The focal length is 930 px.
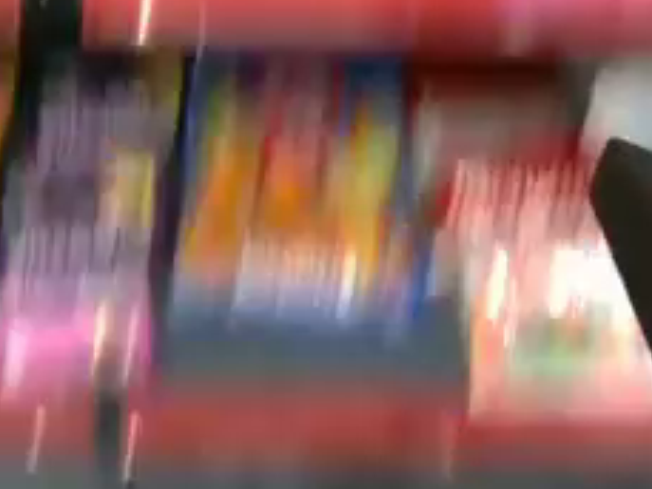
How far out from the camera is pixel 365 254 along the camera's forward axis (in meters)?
0.629

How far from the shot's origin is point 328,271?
617 mm

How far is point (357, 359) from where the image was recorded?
0.607 m

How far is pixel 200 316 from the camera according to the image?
0.594 meters

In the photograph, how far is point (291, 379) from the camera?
59.6 cm

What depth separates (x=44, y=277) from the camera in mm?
568
